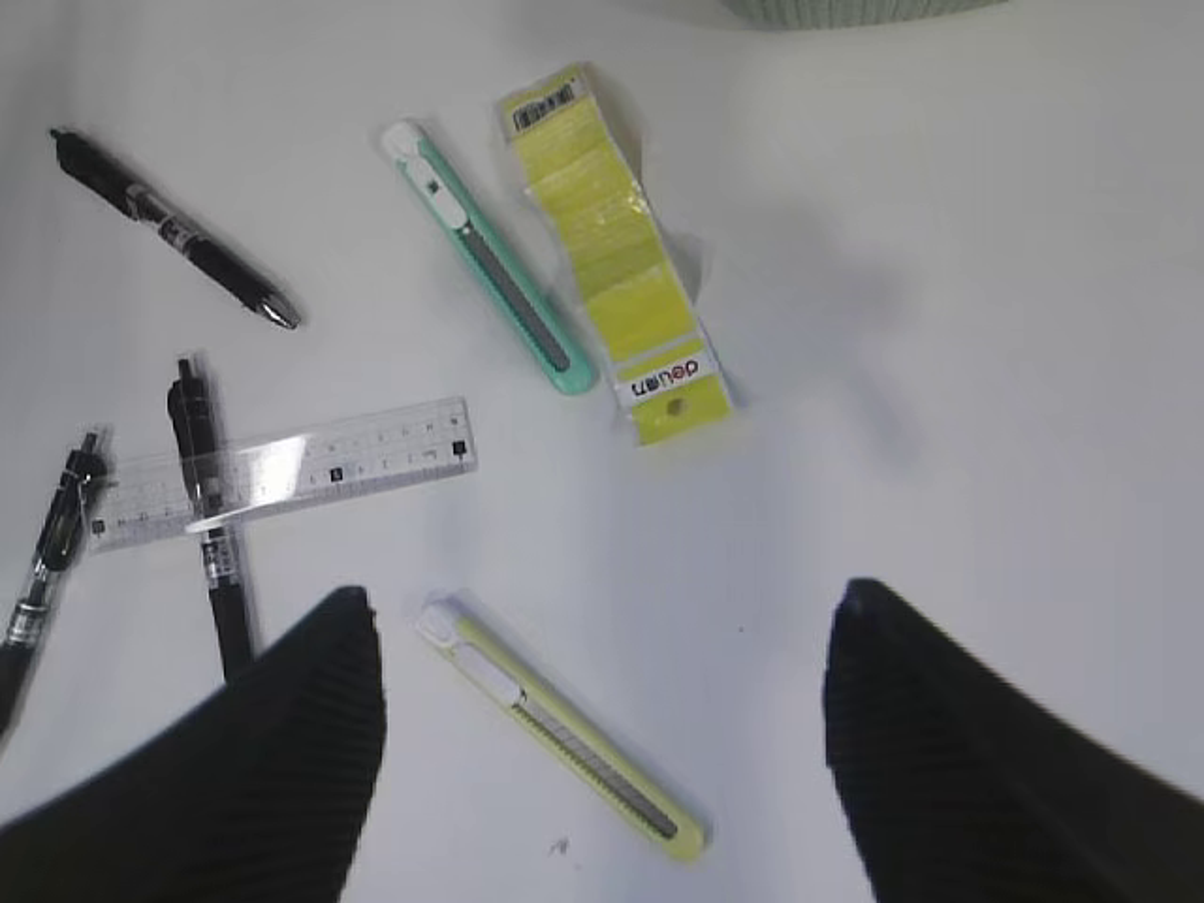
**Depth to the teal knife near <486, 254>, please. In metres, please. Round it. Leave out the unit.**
0.35

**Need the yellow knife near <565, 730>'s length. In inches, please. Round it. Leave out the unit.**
5

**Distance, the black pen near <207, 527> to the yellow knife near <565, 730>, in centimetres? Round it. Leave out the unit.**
16

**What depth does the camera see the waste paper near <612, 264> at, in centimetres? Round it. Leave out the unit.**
34

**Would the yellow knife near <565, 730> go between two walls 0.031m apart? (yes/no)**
yes

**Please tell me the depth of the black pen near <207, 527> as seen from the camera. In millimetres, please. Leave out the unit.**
370

